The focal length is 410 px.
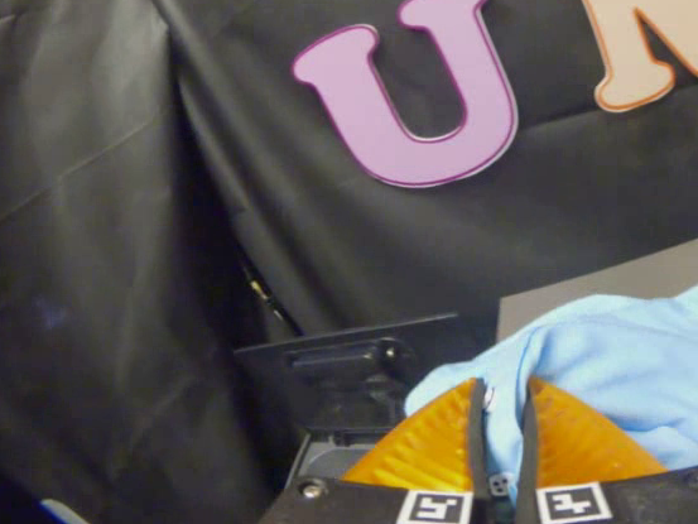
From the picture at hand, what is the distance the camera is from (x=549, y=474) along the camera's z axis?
0.08 metres

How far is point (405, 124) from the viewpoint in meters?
0.53

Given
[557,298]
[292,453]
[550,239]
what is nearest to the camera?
[557,298]

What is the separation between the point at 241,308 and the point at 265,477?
33.1cm

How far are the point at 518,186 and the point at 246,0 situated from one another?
0.55m

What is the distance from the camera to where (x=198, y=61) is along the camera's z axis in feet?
2.06

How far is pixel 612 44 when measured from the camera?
0.33 meters

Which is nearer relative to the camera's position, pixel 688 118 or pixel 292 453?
pixel 688 118

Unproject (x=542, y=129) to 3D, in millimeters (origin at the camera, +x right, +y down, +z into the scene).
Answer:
(232, -190, 447)

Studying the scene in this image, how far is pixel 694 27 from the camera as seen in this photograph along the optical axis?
0.896ft

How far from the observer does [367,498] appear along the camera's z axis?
75 millimetres

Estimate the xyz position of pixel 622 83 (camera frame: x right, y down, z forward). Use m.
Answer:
(0.302, -0.238, 0.356)

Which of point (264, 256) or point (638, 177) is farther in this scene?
point (264, 256)

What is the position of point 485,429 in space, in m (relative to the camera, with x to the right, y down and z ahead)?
(0.035, 0.058, 0.109)

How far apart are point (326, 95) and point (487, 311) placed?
463 millimetres

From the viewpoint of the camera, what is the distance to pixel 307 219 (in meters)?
0.69

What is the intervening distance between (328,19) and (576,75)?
35.0cm

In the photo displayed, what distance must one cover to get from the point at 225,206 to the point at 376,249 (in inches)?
10.92

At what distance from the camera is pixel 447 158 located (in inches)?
20.86

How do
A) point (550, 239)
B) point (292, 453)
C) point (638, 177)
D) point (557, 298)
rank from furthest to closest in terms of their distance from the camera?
point (292, 453) > point (550, 239) > point (638, 177) > point (557, 298)

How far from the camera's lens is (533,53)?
0.39m

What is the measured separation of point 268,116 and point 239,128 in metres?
0.06

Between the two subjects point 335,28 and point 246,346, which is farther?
point 246,346
